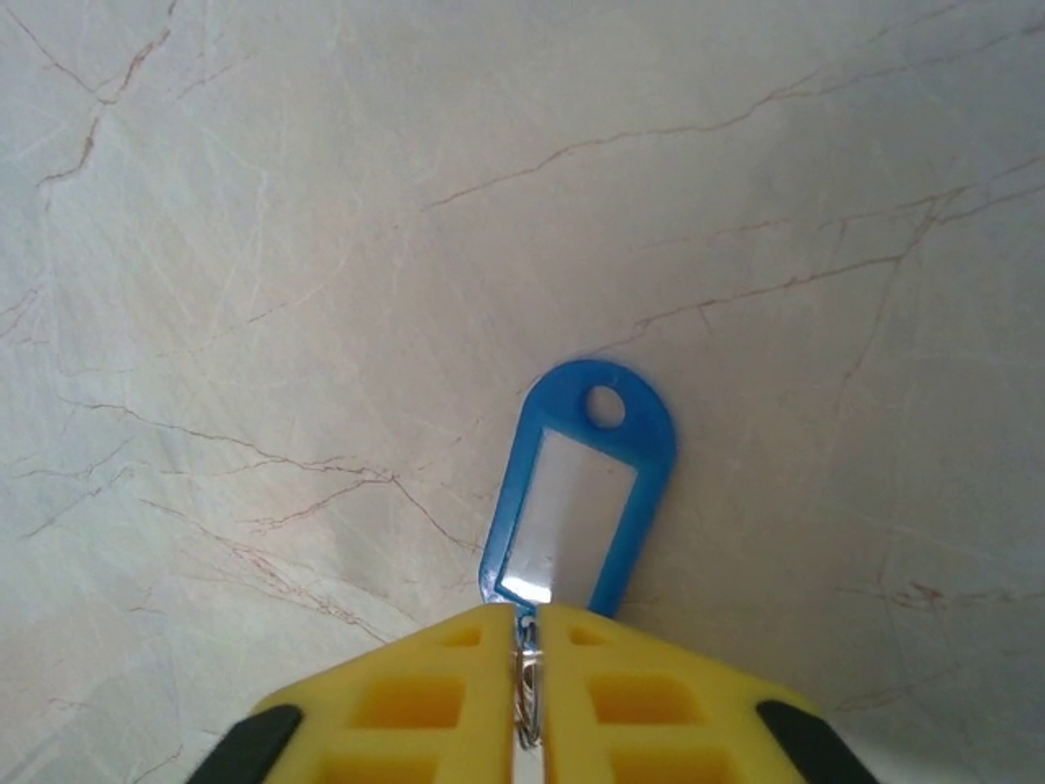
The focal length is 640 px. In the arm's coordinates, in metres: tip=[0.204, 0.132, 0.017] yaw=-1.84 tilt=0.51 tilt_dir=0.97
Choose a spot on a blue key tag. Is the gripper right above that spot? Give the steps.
Blue key tag: at (580, 490)
Spot straight below the gripper: (547, 608)
Offset right in the picture ~ 0.006 m
Offset up in the picture ~ 0.021 m
Picture right, in the arm's axes = (cos(yaw), sin(yaw)) = (cos(-1.84), sin(-1.84)) = (-0.266, -0.964)
Picture up, in the arm's axes = (-sin(yaw), cos(yaw)) = (0.964, -0.266)
Move = offset right * picture right + offset up * picture up = 0.006 * (-0.266, -0.964) + 0.021 * (0.964, -0.266) = (0.019, -0.011) m
Goal = tip + move = (0.204, 0.132) + (0.019, -0.011) = (0.223, 0.121) m
Distance to move = sqrt(0.019**2 + (-0.011)**2) = 0.022 m
Lined up (within 0.02 m)? 0.022 >= 0.02, so no
